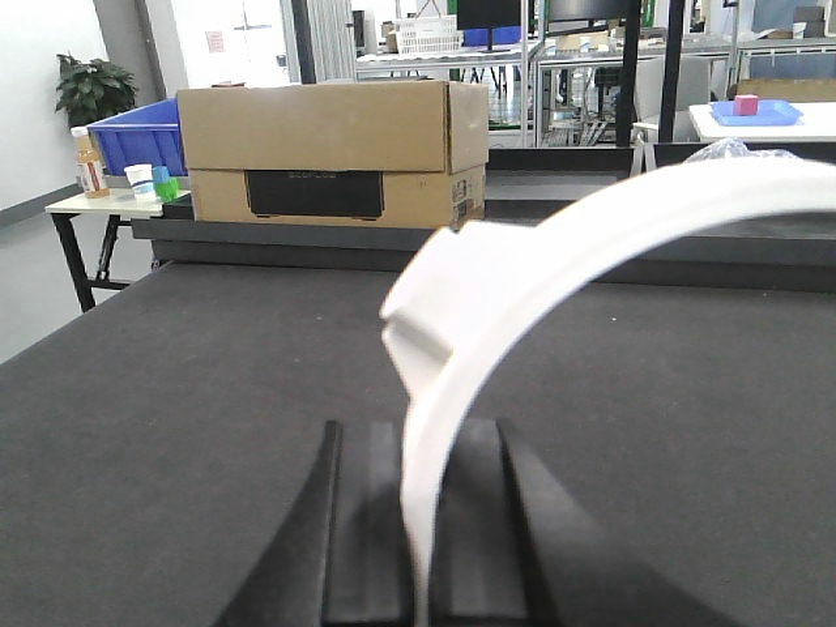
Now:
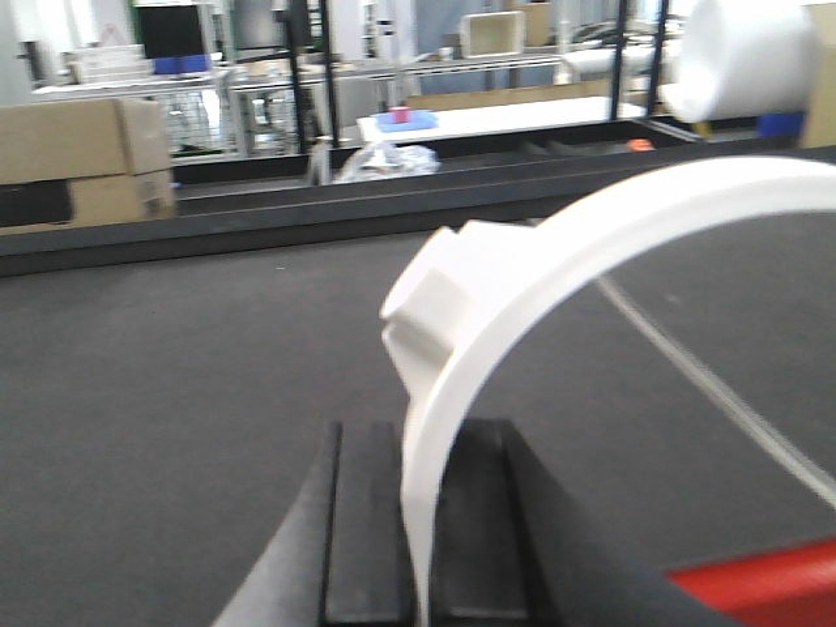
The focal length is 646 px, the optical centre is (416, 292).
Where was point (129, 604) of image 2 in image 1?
out of view
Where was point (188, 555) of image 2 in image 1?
[183, 578]
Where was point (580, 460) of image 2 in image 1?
[594, 477]
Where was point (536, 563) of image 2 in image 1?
on the gripper
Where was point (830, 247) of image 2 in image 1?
out of view
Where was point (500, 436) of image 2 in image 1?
on the gripper
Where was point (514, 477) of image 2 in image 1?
on the gripper
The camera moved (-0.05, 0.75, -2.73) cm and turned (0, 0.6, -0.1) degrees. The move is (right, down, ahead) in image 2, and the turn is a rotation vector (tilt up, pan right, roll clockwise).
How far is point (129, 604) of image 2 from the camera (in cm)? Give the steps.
In image 1: out of view, so can't triangulate
Depth by eye ≈ 50.0 cm
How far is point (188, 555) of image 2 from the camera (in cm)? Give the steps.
In image 1: (183, 578)
Lens distortion: small
With the camera's turn undone = (183, 578) rotated by (0, -0.6, 0.1) degrees = (175, 579)
Shift in y = 579 - 555 = 24 px
Pixels from centre = 579 - 292 = 287 px
Depth = (focal length * move down - pixels from centre * move ahead) / shift = (646 * 0.75 - 287 * (-2.73)) / 24 = (484.5 - (-783.51)) / 24 = 1268.01 / 24 = 52.8 cm
